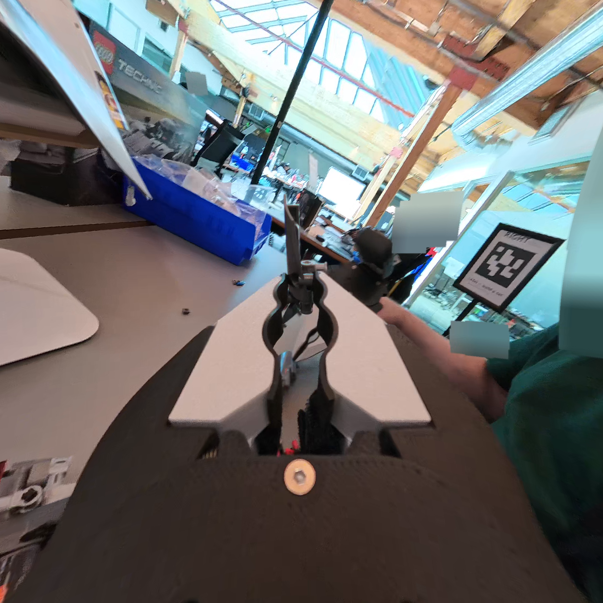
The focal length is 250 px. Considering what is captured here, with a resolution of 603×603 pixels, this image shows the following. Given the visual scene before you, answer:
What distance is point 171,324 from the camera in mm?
314

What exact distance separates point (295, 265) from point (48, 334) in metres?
0.245

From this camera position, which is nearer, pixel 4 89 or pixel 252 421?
pixel 252 421

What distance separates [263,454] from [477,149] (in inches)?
211.21

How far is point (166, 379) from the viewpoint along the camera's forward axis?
0.241 feet

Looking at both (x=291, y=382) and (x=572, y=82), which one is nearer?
(x=291, y=382)

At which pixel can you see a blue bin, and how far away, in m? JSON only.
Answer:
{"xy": [195, 212], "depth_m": 0.513}

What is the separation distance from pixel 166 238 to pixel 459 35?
4.706 meters

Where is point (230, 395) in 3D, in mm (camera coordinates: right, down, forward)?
(-19, 26, 69)

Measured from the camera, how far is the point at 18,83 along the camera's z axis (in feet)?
0.518

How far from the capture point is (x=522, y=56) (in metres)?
3.044

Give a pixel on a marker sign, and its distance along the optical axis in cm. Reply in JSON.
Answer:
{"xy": [505, 264], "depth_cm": 99.8}

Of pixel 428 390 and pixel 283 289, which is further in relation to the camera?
pixel 283 289

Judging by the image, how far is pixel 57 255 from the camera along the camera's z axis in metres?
0.318

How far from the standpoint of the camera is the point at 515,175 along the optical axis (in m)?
3.523

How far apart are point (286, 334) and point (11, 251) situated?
351mm

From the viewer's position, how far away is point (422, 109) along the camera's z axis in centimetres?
417.6

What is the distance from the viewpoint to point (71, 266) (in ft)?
1.031

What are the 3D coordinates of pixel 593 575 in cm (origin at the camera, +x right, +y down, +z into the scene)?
(21.0, 19.7, 18.2)

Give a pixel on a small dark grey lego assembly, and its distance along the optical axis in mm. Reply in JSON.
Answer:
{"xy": [292, 243], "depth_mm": 129}
